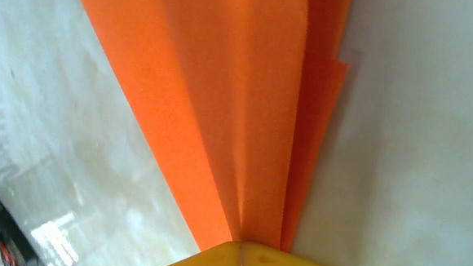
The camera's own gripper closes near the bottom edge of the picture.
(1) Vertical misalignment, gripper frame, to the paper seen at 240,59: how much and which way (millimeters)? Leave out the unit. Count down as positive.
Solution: -58
